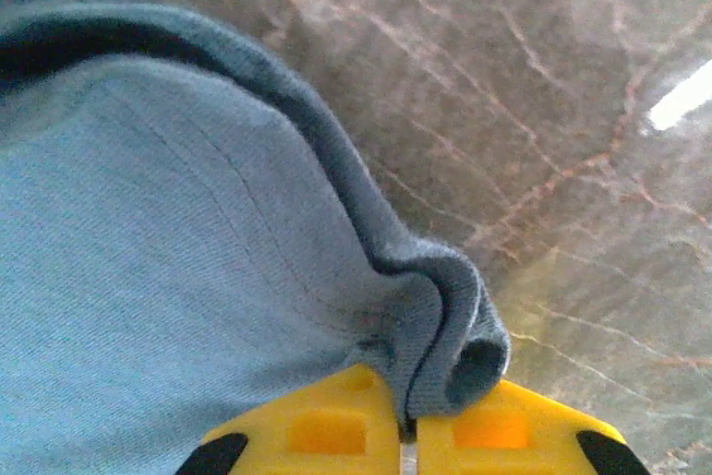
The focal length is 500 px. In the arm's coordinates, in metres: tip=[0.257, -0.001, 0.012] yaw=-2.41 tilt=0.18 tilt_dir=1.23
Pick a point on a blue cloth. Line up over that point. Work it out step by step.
Blue cloth: at (208, 255)
Going straight down, the gripper lands at: (411, 377)
Gap right in the image ≈ -0.033 m
Gap up in the image ≈ 0.027 m
Image right, in the arm's axes = (cos(yaw), sin(yaw)) = (cos(-2.41), sin(-2.41)) = (-0.744, -0.668)
Image up, in the arm's axes = (-sin(yaw), cos(yaw)) = (0.668, -0.744)
Move = gap right · image right + gap up · image up = -0.033 · (-0.744, -0.668) + 0.027 · (0.668, -0.744) = (0.043, 0.002) m
Target = tip + move = (0.257, -0.001) + (0.043, 0.002) = (0.300, 0.001) m
Length of the move = √(0.043² + 0.002²) = 0.043 m
Lined up to begin with (within 0.02 m)? 0.043 ≥ 0.02, so no
